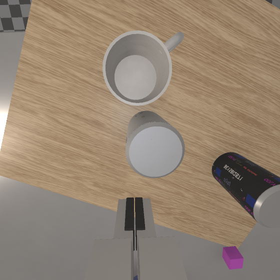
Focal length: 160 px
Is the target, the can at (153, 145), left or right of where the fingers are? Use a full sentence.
The can at (153, 145) lies to the gripper's right.

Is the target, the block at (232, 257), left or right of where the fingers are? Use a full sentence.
The block at (232, 257) lies to the gripper's right.

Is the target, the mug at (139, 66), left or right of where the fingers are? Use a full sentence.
The mug at (139, 66) lies to the gripper's right.

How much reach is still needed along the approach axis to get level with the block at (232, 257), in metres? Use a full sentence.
Only counting the approach direction, the block at (232, 257) is forward of the fingertip plane by 0.130 m.

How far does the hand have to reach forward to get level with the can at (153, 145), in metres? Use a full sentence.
The forward distance from the fingertips along the approach axis to the can at (153, 145) is 0.035 m.

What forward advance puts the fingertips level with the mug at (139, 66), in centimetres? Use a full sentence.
The axial distance from the jaws to the mug at (139, 66) is 15.3 cm.

